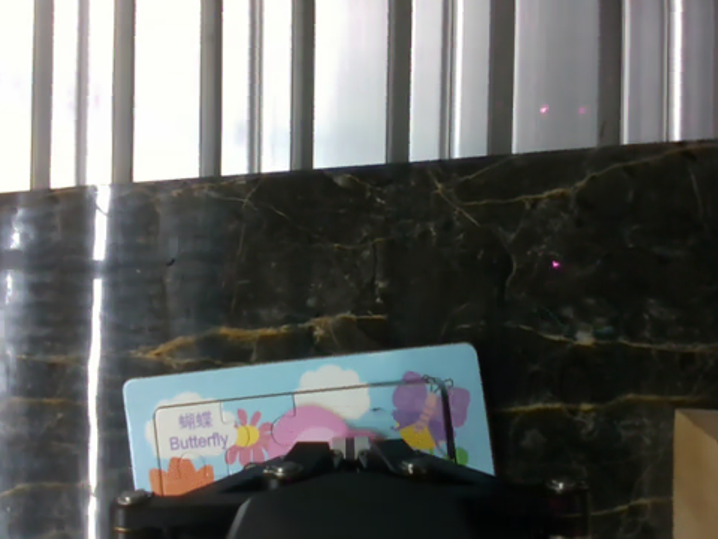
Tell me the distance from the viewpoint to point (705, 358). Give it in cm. 24
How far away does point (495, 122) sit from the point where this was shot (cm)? 26
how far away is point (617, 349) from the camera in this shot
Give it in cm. 25
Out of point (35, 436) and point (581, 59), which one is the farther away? point (35, 436)
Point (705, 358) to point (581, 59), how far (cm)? 12
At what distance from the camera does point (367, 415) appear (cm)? 26
